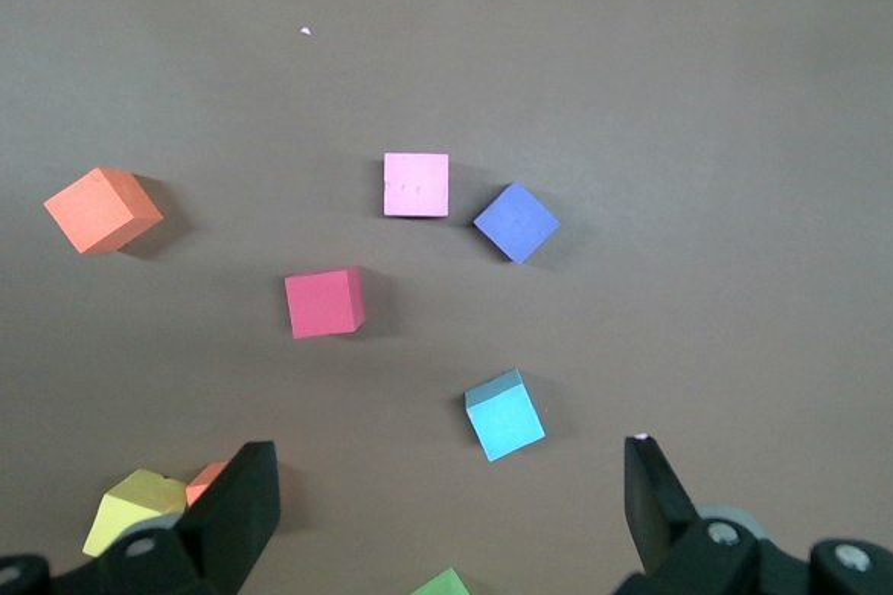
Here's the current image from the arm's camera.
Suppose a coordinate system puts the pink block seen at column 326, row 305 at a lower x than the blue block seen at column 515, row 221. Toward which image side, left or right, does x increase?
[A] left
[B] right
B
If the blue block seen at column 515, row 221 and the pink block seen at column 326, row 305 swapped places, would the blue block seen at column 515, row 221 end up farther left in the picture?
[A] no
[B] yes
B
